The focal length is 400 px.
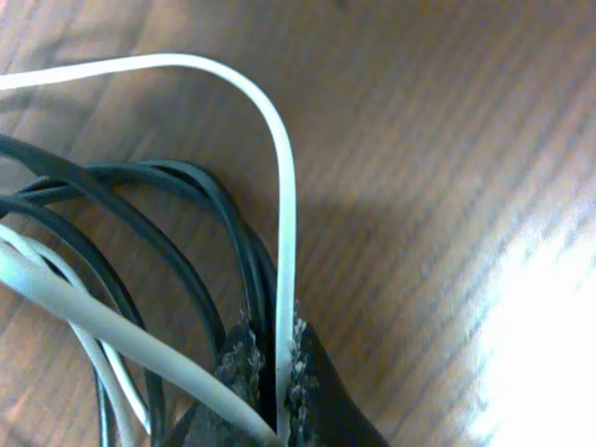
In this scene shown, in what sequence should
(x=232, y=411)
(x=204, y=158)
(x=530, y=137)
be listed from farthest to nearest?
1. (x=204, y=158)
2. (x=530, y=137)
3. (x=232, y=411)

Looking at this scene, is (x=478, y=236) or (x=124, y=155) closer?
(x=478, y=236)

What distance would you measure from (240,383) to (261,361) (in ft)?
0.068

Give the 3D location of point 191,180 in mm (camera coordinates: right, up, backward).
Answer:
(-28, 11, -105)

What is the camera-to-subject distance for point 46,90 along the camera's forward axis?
12.8cm

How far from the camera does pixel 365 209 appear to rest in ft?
0.326

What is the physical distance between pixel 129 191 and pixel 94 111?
0.099 ft

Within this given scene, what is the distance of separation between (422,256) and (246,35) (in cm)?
7.3

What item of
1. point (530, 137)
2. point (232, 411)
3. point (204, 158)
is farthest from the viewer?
point (204, 158)

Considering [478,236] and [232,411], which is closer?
[232,411]

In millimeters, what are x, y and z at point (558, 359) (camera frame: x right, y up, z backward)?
(55, -29, -89)

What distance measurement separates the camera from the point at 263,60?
0.106m

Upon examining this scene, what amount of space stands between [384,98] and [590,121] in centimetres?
4.2

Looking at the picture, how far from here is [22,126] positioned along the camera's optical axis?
0.430ft

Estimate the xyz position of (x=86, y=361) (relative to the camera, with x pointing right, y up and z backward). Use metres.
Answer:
(-0.069, -0.045, -0.126)

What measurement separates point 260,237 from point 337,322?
1.15 inches

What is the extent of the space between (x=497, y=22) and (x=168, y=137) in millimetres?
87

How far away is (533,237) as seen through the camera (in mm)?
90

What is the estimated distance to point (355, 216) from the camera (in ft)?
0.328

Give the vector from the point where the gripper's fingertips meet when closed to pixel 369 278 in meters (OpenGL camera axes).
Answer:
(0.025, 0.021, -0.005)

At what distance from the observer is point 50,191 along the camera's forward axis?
11.8cm

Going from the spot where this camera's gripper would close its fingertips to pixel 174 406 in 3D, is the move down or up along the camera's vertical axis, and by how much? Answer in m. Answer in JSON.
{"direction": "down", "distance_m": 0.018}

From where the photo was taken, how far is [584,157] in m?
0.087

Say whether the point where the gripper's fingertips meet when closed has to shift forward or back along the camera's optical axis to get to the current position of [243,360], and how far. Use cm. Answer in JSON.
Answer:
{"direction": "back", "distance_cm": 1.8}

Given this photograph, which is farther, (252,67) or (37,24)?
(37,24)

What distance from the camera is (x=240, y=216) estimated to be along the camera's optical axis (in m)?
0.100

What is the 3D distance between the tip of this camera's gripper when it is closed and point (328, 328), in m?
0.019
